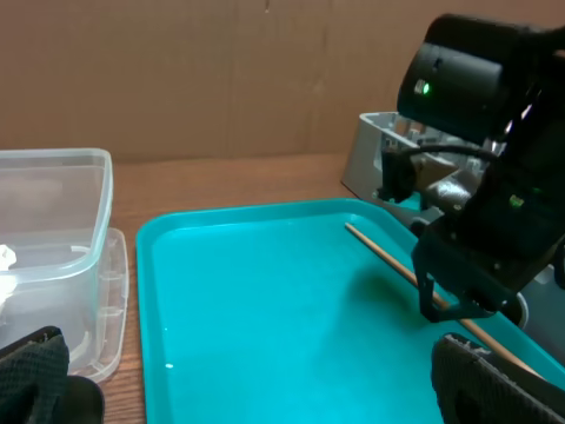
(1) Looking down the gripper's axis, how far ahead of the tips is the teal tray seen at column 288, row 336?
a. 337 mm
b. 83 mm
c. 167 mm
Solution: c. 167 mm
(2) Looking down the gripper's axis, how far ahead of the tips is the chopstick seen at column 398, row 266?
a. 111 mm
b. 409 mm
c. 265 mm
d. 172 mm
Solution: c. 265 mm
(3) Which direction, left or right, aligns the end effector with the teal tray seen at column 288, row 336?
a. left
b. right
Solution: b. right
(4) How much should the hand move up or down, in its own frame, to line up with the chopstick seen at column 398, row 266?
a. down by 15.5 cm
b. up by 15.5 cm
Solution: a. down by 15.5 cm
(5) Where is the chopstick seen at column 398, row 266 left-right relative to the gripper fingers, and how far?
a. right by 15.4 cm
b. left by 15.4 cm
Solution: a. right by 15.4 cm
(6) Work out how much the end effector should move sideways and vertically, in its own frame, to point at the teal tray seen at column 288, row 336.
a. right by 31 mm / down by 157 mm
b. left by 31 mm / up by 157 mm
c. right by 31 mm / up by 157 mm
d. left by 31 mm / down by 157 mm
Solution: a. right by 31 mm / down by 157 mm
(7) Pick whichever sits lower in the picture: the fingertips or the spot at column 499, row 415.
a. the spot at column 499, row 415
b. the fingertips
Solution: a. the spot at column 499, row 415
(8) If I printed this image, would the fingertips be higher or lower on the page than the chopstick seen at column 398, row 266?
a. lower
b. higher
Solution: a. lower
